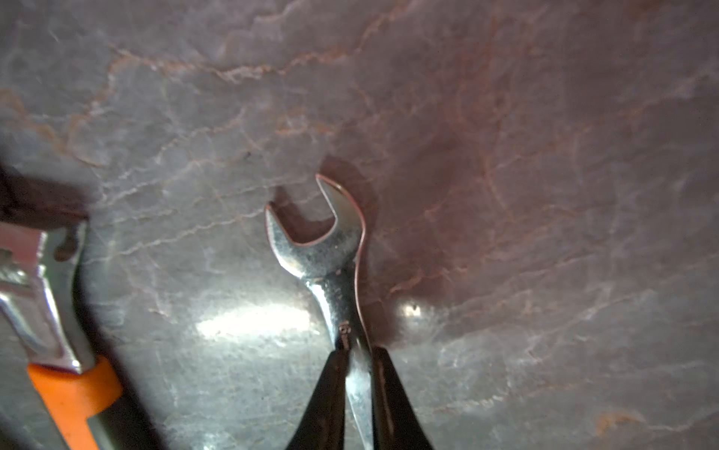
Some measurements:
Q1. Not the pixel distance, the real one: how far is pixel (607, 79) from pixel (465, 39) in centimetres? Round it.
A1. approx. 4 centimeters

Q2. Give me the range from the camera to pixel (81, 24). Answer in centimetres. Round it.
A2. approx. 8 centimeters

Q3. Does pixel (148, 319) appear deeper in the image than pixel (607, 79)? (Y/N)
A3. Y

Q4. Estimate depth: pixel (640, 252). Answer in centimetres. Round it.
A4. approx. 9 centimeters

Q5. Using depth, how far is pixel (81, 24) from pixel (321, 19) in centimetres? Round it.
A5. approx. 7 centimeters

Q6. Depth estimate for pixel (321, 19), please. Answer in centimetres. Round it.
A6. approx. 7 centimeters

